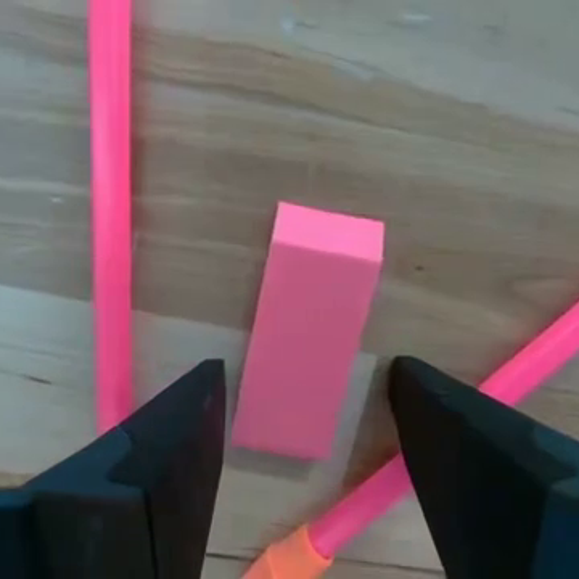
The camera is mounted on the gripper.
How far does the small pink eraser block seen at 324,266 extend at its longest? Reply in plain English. I'd say 2.0 inches.
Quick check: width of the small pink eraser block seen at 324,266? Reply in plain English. About 0.8 inches, judging by the image.
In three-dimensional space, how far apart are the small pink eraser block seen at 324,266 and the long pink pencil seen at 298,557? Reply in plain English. Roughly 2.6 inches in a straight line.
